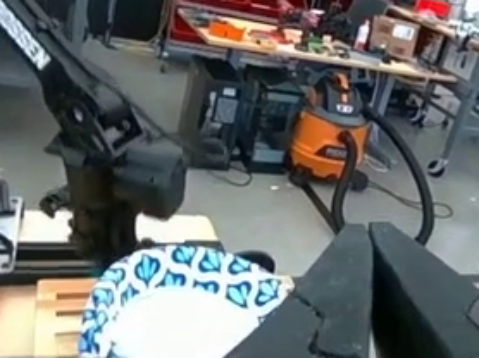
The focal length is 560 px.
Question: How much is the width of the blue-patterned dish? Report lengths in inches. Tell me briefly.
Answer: The width across the blue-patterned dish works out to 3.2 in.

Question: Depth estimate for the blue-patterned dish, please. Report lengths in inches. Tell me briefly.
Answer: The blue-patterned dish lies at roughly 19.4 in from the camera.

